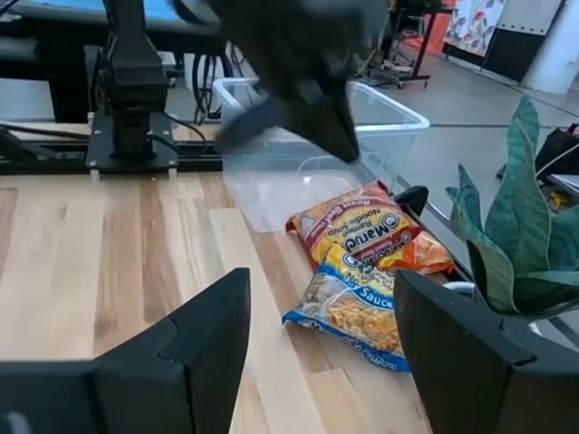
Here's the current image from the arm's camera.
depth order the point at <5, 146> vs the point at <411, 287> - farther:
The point at <5, 146>
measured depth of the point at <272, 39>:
26.9 centimeters
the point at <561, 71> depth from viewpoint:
480.2 centimeters
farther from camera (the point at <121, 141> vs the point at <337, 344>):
The point at <121, 141>
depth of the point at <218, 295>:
8.6 centimeters
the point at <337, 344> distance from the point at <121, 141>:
42.0 centimeters
